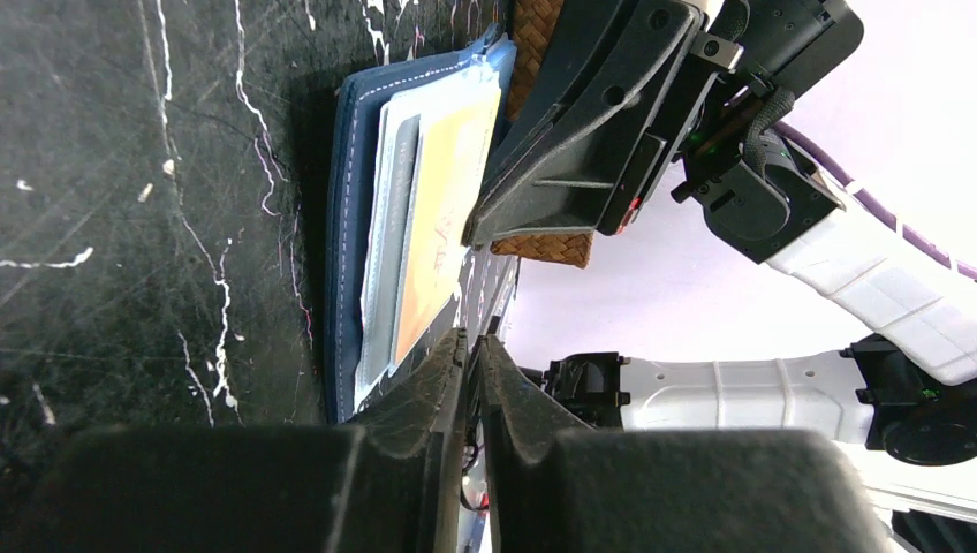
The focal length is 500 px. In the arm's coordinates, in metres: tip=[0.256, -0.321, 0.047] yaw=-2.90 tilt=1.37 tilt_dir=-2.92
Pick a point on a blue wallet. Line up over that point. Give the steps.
Blue wallet: at (368, 89)
Spot straight below the gripper: (394, 326)
Offset right in the picture: about 0.012 m, after correcting for the viewing angle (in raw pixels, the point is left of the landing spot)
Offset up in the picture: about 0.071 m
Picture right, in the arm's axes = (cos(yaw), sin(yaw)) = (cos(-2.90), sin(-2.90)) = (-0.971, -0.239)
Picture up, in the arm's axes = (-sin(yaw), cos(yaw)) = (0.239, -0.971)
Move = offset right * picture right + offset up * picture up = 0.012 * (-0.971, -0.239) + 0.071 * (0.239, -0.971) = (0.005, -0.072) m
Goal = tip + move = (0.256, -0.321) + (0.005, -0.072) = (0.261, -0.393) m
Distance to move = sqrt(0.005^2 + (-0.072)^2) = 0.072 m
Lined up before the move (within 0.02 m)? 0.072 >= 0.02, so no
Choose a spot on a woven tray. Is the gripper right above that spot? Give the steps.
Woven tray: at (558, 248)
Spot straight below the gripper: (394, 326)
Offset right in the picture: about 0.197 m
Offset up in the picture: about -0.166 m, after correcting for the viewing angle (in raw pixels, the point is above the landing spot)
Picture right, in the arm's axes = (cos(yaw), sin(yaw)) = (cos(-2.90), sin(-2.90)) = (-0.971, -0.239)
Picture up, in the arm's axes = (-sin(yaw), cos(yaw)) = (0.239, -0.971)
Move = offset right * picture right + offset up * picture up = 0.197 * (-0.971, -0.239) + (-0.166) * (0.239, -0.971) = (-0.231, 0.114) m
Goal = tip + move = (0.256, -0.321) + (-0.231, 0.114) = (0.025, -0.207) m
Distance to move = sqrt((-0.231)^2 + 0.114^2) = 0.258 m
Lined up (within 0.02 m)? 0.258 >= 0.02, so no
